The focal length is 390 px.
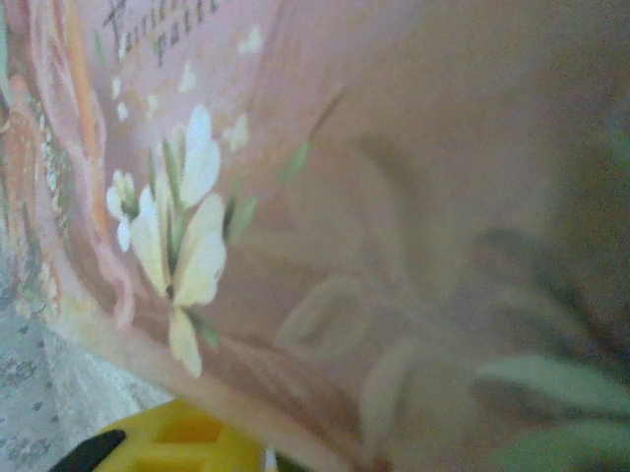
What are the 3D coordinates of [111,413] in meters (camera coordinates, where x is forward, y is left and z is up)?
(0.360, 0.194, -0.168)

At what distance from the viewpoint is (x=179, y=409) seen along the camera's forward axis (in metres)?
0.073

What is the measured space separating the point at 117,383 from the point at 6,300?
37.4cm

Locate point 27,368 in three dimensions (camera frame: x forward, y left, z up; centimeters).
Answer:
(56.9, 43.2, -19.7)

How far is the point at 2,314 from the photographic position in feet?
1.845

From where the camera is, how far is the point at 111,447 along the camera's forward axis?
0.058 meters

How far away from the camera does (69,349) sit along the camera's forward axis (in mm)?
440

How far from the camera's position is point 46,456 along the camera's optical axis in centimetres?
56.3

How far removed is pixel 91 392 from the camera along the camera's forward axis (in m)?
0.399

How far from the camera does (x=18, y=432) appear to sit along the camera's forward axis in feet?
1.796

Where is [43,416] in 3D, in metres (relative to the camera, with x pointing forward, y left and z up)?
(0.570, 0.408, -0.270)

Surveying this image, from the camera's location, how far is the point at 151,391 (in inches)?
11.20

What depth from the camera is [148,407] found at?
11.42 inches
